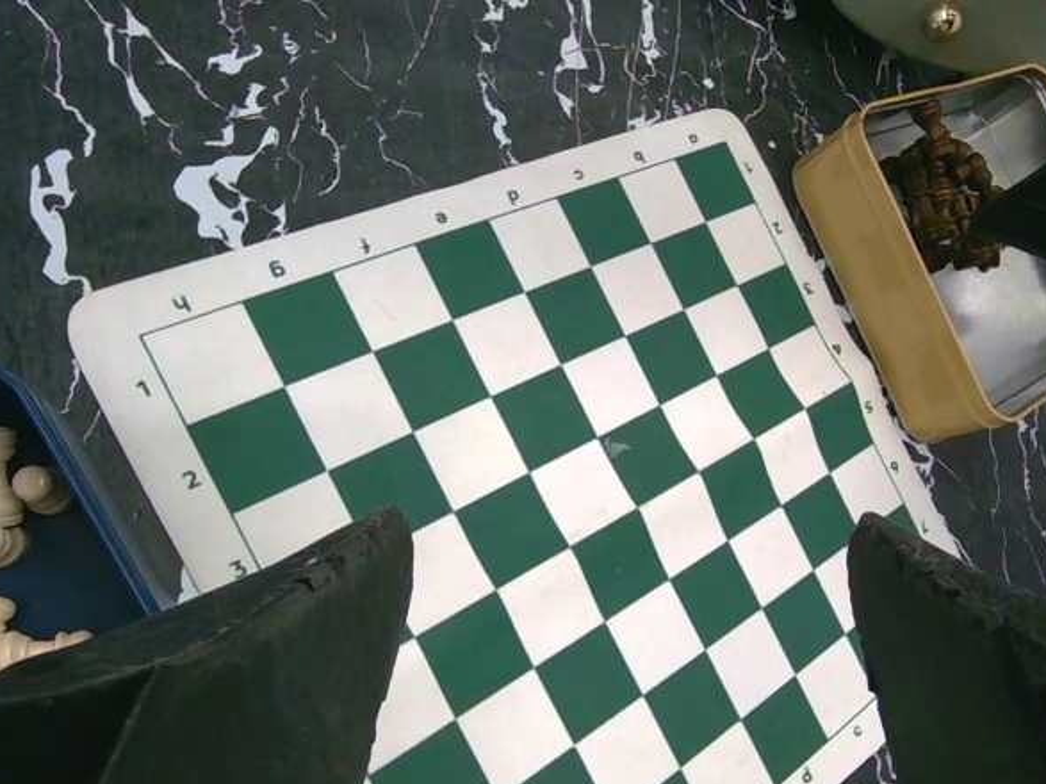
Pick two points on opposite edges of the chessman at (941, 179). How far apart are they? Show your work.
Physical size ≈ 11.3 cm
Opposite edges: (908, 107), (985, 272)
Apparent size = √((985 - 908)² + (272 - 107)²) = 182 px
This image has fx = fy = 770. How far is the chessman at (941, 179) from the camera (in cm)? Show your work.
Depth = focal length × physical size / apparent size = 770 × 11.3 / 182 = 47.8 cm
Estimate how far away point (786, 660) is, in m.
0.374
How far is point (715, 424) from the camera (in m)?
0.381
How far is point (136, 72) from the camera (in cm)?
29.8
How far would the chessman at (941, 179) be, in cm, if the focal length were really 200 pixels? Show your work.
Depth = focal length × physical size / apparent size = 200 × 11.3 / 182 = 12.4 cm
